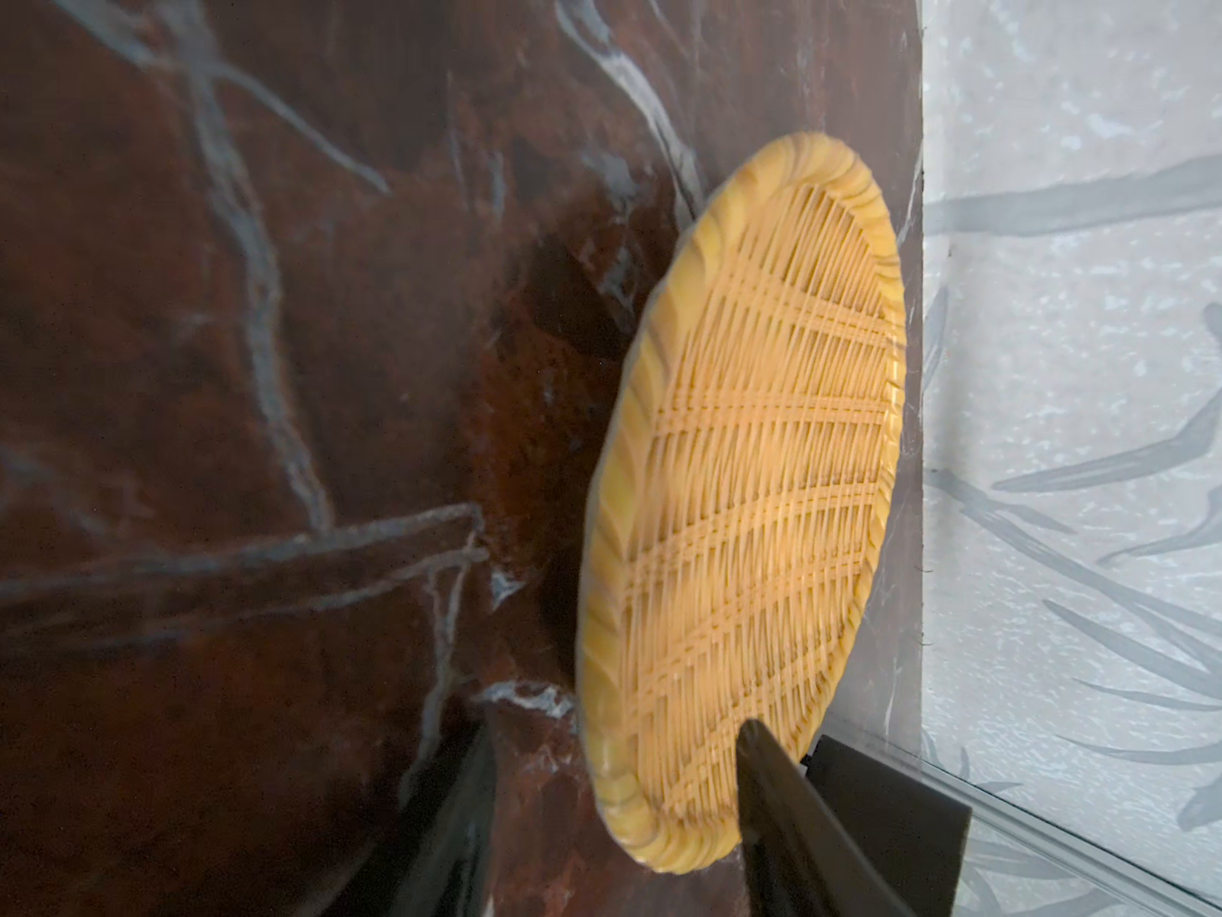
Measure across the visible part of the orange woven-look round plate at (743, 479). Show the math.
True span ≈ 15.4 cm
Opposite edges: (640, 860), (841, 143)
Apparent span = √((841 − 640)² + (860 − 143)²) = 745 px
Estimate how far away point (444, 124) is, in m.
0.074
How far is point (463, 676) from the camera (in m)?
0.093
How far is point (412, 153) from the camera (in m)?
0.071
